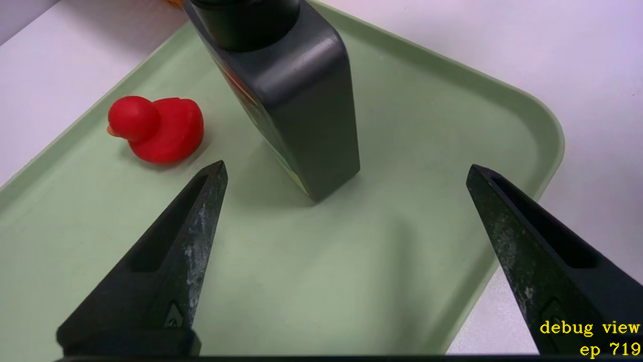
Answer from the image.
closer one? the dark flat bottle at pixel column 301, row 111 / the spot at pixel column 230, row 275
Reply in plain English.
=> Between the spot at pixel column 230, row 275 and the dark flat bottle at pixel column 301, row 111, the nearer to the camera turns out to be the dark flat bottle at pixel column 301, row 111.
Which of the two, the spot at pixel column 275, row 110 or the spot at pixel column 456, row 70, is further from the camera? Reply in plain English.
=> Of the spot at pixel column 275, row 110 and the spot at pixel column 456, row 70, the more distant from the viewpoint is the spot at pixel column 456, row 70.
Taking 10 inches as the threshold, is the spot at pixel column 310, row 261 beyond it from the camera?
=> no
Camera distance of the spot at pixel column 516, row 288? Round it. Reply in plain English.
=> The estimated depth of the spot at pixel column 516, row 288 from the camera is 4 inches.
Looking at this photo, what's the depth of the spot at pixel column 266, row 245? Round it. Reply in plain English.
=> Along the camera's viewing axis, the spot at pixel column 266, row 245 is 7 inches out.
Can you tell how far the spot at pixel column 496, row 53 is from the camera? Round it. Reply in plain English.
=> The camera depth at the spot at pixel column 496, row 53 is 8 inches.
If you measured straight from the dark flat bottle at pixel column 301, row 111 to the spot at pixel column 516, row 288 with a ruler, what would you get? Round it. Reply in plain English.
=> The distance of the dark flat bottle at pixel column 301, row 111 from the spot at pixel column 516, row 288 is about 3 inches.
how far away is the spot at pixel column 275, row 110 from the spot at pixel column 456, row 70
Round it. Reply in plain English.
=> As the crow flies, the spot at pixel column 456, row 70 to the spot at pixel column 275, row 110 is 6 inches.
